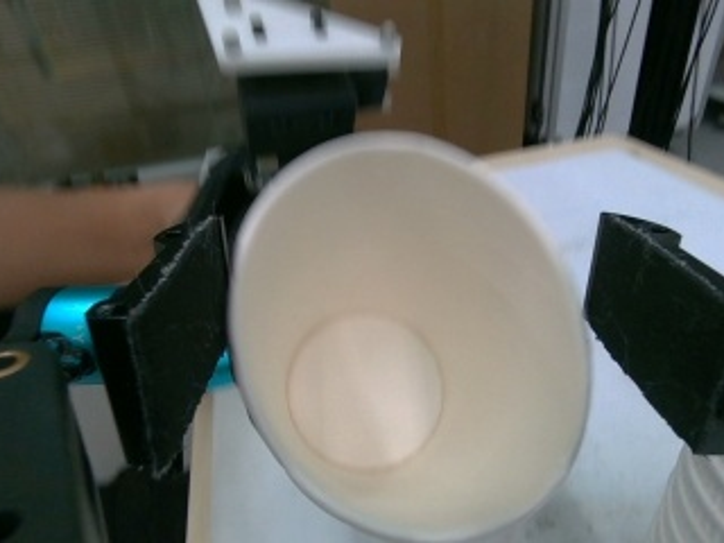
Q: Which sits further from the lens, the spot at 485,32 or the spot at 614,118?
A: The spot at 485,32
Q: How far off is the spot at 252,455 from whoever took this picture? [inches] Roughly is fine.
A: 11 in
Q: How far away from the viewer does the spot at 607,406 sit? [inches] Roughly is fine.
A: 11 in
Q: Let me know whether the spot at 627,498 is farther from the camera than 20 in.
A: No
